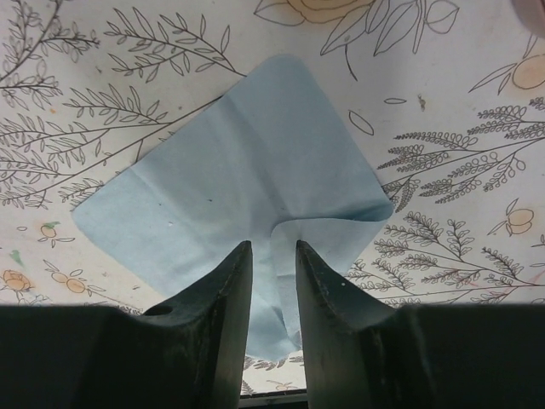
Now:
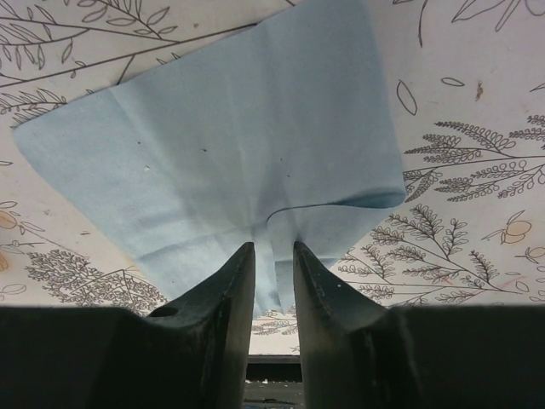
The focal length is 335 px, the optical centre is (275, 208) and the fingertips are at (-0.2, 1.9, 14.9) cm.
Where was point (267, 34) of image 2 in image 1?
[231, 102]
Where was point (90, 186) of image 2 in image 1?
[132, 246]
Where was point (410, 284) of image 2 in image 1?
[433, 292]
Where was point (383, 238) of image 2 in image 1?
[389, 250]
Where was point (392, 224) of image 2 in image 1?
[392, 235]
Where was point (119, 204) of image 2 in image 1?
[156, 258]
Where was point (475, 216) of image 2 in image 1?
[470, 213]
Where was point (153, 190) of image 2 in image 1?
[179, 241]
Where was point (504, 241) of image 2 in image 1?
[512, 233]
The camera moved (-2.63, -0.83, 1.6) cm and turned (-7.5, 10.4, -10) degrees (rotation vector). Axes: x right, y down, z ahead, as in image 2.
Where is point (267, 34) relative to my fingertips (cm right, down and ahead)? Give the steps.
Same point in image 1: (231, 102)
Lens distortion: small
Corrected for the turn = (231, 102) rotated by (7.5, -10.4, 10) degrees = (188, 34)
Parallax in x = 188 - 267 = -79 px
Pixels from centre = 188 - 275 = -87 px
Depth = (focal length * move right - pixels from centre * move ahead) / parallax = (335 * (-2.63) - (-87) * 1.6) / (-79) = (-881.05 - (-139.2)) / (-79) = -741.85 / (-79) = 9.4 cm
Right of the camera = (x - centre x) * depth / focal length = (267 - 275) * 9.4 / 335 = -0.2 cm
Down from the camera = (y - centre y) * depth / focal length = (34 - 208) * 9.4 / 335 = -4.9 cm
Offset = (right, down, depth) - fingertips = (-0.2, -4.9, 9.4) - (-0.2, 1.9, 14.9) = (0.0, -6.8, -5.5) cm
Between the fingers? no
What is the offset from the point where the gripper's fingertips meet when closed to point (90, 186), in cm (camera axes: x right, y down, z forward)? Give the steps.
Same point in image 1: (132, 246)
Lens distortion: small
Corrected for the turn = (132, 246) rotated by (7.5, -10.4, 10) degrees = (53, 170)
Parallax in x = 53 - 90 = -37 px
Pixels from centre = 53 - 275 = -222 px
Depth = (focal length * move right - pixels from centre * move ahead) / parallax = (335 * (-2.63) - (-222) * 1.6) / (-37) = (-881.05 - (-355.2)) / (-37) = -525.85 / (-37) = 14.2 cm
Right of the camera = (x - centre x) * depth / focal length = (90 - 275) * 14.2 / 335 = -7.8 cm
Down from the camera = (y - centre y) * depth / focal length = (186 - 208) * 14.2 / 335 = -0.9 cm
Offset = (right, down, depth) - fingertips = (-7.8, -0.9, 14.2) - (-0.2, 1.9, 14.9) = (-7.6, -2.8, -0.7) cm
Between the fingers? no
